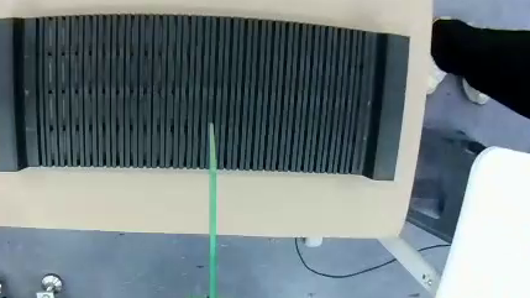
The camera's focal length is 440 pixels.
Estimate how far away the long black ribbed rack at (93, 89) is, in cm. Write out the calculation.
Actual span ~ 17.7 cm
Edge pixels: (196, 168), (199, 16)
Span in the image = sqrt((199 - 196)**2 + (168 - 16)**2) = 152 px
Depth = focal length * actual span / span in the image = 440 * 17.7 / 152 = 51.2 cm
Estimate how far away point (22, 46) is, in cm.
45.5
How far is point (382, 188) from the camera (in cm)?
56.4
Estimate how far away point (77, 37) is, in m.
0.46
